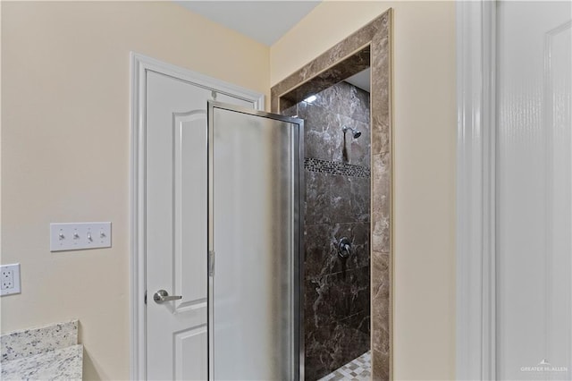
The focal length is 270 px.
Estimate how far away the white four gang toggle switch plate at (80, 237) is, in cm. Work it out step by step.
Endpoints: (49, 237), (111, 235)
True span ≈ 28.2 cm
Apparent span = √((111 − 49)² + (237 − 235)²) = 62 px
Depth = focal length × true span / apparent span = 270 × 28.2 / 62 = 122.8 cm
